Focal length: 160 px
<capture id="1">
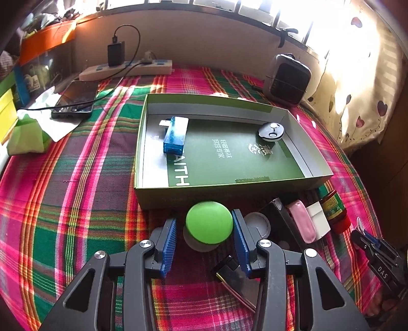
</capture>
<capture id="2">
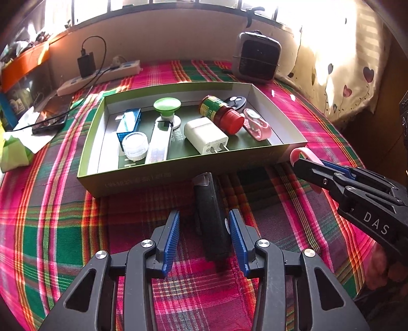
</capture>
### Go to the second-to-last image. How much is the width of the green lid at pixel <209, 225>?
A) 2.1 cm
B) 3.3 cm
B

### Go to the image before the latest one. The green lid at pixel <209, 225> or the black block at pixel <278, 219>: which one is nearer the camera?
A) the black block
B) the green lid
B

